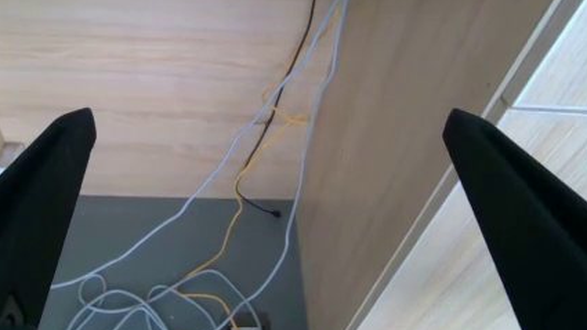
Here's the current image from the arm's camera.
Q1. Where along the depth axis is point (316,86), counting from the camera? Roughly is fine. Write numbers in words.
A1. ninety-eight centimetres

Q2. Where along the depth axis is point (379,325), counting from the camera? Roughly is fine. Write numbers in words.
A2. seventy-seven centimetres

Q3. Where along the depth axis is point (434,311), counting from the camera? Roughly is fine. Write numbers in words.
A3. seventy-three centimetres

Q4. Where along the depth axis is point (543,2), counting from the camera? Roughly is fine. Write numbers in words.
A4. thirty-eight centimetres

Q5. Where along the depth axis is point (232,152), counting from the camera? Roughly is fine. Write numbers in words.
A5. one hundred thirteen centimetres

